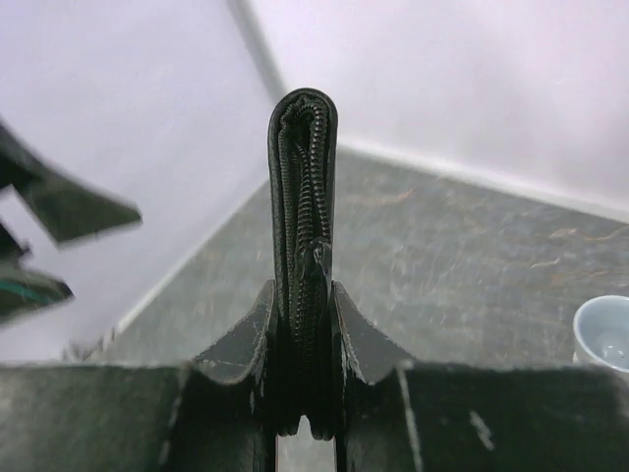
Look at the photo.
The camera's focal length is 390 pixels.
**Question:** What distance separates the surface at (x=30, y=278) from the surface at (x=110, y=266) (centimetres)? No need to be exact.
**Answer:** 67 centimetres

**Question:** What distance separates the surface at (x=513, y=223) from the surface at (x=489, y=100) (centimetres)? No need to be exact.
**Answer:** 20 centimetres

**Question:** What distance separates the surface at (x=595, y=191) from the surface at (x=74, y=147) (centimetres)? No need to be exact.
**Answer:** 88 centimetres

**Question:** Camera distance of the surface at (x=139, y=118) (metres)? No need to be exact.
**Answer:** 0.74 metres

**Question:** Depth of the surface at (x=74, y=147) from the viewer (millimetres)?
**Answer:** 674 millimetres

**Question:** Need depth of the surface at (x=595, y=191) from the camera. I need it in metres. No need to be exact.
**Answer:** 0.60 metres

